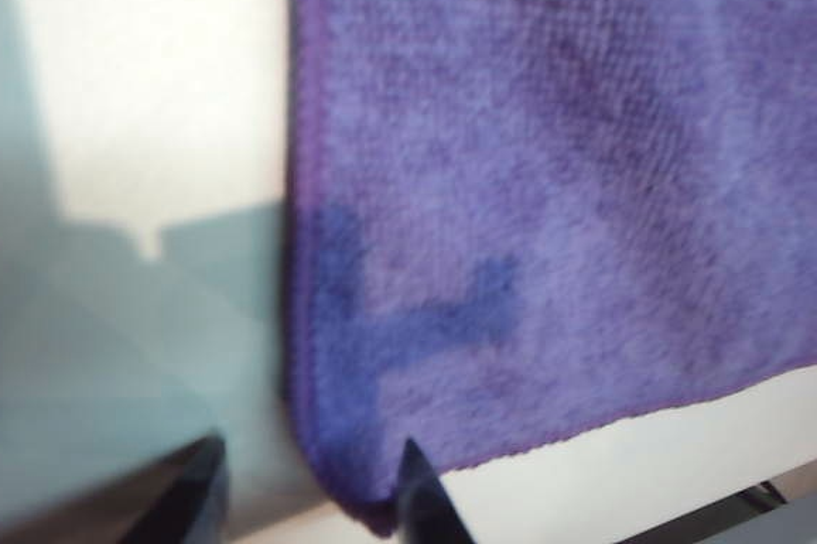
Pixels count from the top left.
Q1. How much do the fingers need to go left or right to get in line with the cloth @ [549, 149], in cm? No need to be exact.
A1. Right: 4 cm.

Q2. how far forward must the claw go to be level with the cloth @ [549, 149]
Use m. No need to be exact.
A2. 0.03 m.

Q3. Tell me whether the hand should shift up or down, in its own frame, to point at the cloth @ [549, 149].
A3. Up.

